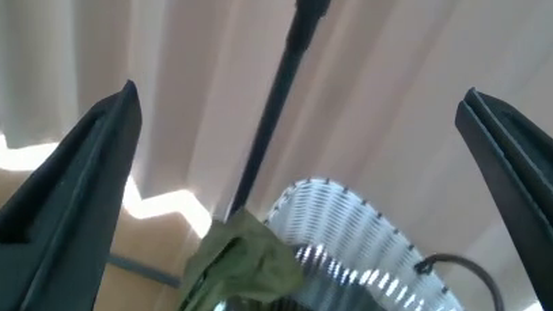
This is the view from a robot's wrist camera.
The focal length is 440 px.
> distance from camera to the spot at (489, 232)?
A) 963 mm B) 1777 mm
A) 963 mm
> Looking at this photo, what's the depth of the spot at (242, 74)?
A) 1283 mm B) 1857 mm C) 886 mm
C) 886 mm
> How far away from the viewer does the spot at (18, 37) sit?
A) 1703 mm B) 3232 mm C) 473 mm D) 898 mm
D) 898 mm
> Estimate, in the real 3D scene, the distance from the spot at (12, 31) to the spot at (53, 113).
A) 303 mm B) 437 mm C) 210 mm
C) 210 mm
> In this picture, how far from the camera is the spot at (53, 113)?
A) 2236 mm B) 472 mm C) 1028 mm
C) 1028 mm
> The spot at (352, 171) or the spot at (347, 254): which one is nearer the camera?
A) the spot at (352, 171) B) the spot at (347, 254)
B) the spot at (347, 254)
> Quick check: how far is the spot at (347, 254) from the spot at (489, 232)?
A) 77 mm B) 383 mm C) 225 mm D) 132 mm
B) 383 mm
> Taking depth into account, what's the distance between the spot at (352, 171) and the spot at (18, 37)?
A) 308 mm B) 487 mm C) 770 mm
C) 770 mm
